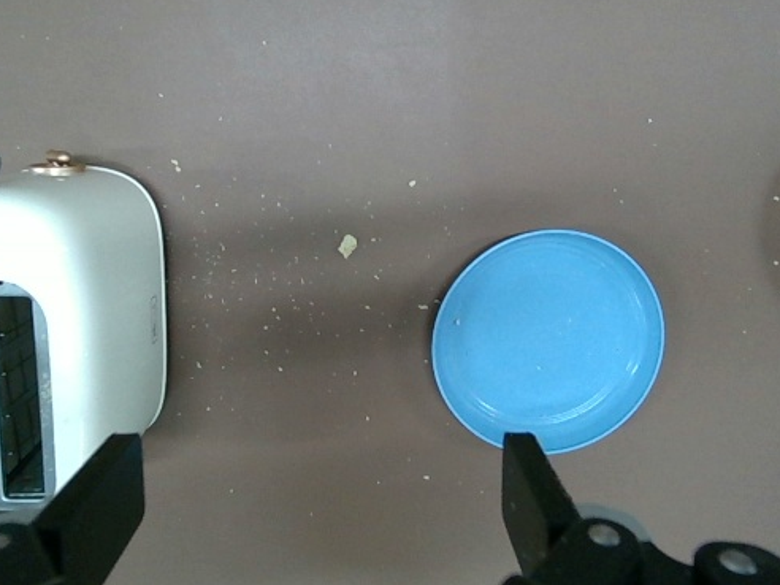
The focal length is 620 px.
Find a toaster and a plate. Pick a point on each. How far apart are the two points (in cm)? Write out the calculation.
Toaster: at (46, 254), depth ≈ 35.1 cm
Plate: at (550, 327), depth ≈ 53.0 cm
Difference across the image ≈ 35.2 cm
Depth difference = 53.0 - 35.1 = 17.9 cm
Distance = √(difference across the image² + depth difference²) = √(35.2² + 17.9²) = 39.5 cm
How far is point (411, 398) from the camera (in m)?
0.542
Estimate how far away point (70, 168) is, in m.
0.449
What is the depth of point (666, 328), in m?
0.541
